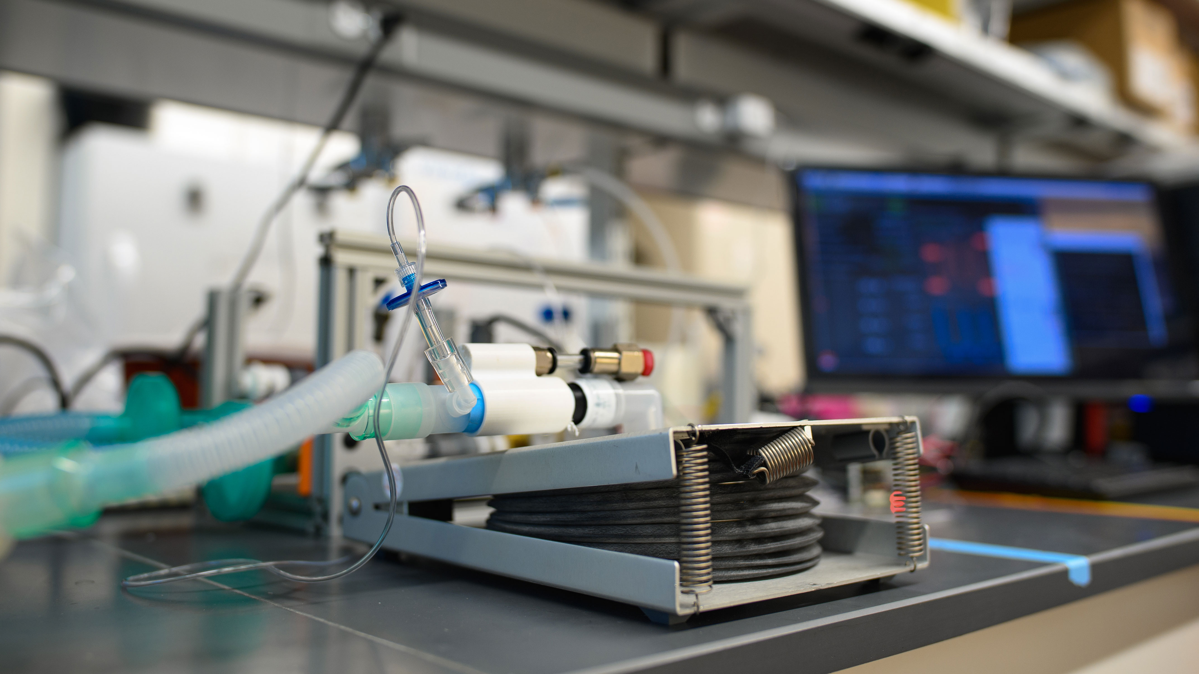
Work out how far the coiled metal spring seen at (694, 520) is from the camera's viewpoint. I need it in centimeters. Approximately 40.5 centimeters.
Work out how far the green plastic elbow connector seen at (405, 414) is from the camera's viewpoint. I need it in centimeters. Approximately 45.8 centimeters.
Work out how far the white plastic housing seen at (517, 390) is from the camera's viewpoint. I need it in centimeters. Approximately 47.8 centimeters.
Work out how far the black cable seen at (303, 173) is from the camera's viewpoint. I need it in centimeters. Approximately 86.2 centimeters.
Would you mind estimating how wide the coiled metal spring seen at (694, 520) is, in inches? It's about 0.5 inches across.
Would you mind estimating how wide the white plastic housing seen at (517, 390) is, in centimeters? 4.6 centimeters or so.
